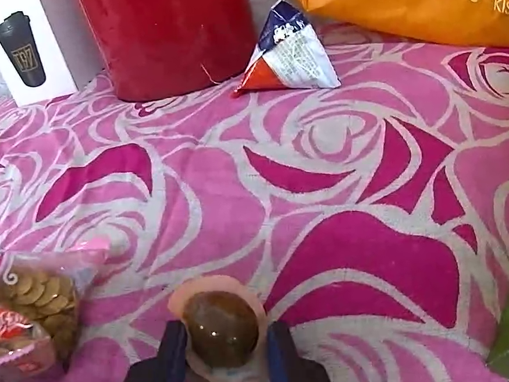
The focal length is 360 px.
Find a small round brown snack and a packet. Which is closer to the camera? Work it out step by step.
Small round brown snack: at (219, 321), depth ≈ 11.7 cm
Packet: at (291, 57), depth ≈ 18.6 cm
Compare the depths: 11.7 < 18.6
Answer: small round brown snack
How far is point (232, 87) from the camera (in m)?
0.223
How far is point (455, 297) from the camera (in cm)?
11.3
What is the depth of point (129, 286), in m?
0.147
